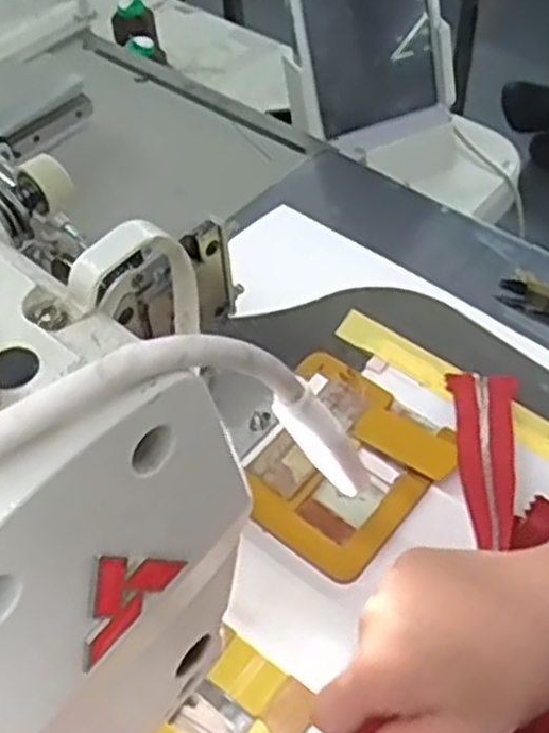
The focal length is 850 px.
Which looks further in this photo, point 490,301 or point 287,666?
point 490,301

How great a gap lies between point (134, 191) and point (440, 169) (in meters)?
0.322

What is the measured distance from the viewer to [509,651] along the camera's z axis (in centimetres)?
31.5

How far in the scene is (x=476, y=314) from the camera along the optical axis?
560 millimetres

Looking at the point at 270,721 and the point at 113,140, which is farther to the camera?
the point at 113,140

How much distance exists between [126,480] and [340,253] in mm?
428

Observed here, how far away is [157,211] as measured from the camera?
68.5 centimetres

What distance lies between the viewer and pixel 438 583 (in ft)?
1.122

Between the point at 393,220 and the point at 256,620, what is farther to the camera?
the point at 393,220

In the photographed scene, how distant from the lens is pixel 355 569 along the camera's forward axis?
0.452 metres

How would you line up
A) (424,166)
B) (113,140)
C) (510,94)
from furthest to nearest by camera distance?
(510,94), (424,166), (113,140)

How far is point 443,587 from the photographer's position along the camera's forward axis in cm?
33.9

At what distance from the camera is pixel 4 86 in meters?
0.779

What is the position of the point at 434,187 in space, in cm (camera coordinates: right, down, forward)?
(16.2, -18.1, 84.7)

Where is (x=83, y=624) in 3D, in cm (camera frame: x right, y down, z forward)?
(-4.9, 6.5, 22.3)

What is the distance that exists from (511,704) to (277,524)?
177 mm

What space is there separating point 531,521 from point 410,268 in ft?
0.660

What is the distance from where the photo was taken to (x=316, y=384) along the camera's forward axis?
525 millimetres

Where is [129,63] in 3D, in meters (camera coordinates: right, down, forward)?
(-0.140, -0.292, 0.806)

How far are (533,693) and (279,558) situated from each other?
17.1 centimetres

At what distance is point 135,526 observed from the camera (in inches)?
8.83

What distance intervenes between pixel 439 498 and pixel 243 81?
26.60 inches

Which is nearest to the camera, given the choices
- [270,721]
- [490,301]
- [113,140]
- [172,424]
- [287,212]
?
[172,424]
